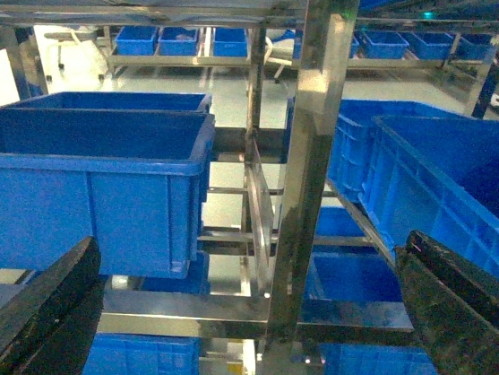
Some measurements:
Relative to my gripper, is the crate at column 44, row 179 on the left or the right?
left
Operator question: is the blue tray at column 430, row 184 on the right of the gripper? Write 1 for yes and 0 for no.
1
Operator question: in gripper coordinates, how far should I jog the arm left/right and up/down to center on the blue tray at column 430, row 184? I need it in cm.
right 25.2, then down 17.3
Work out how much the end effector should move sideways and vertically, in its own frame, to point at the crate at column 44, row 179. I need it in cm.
left 22.2, then down 16.9
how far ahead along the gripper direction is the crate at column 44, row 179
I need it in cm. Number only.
30.1
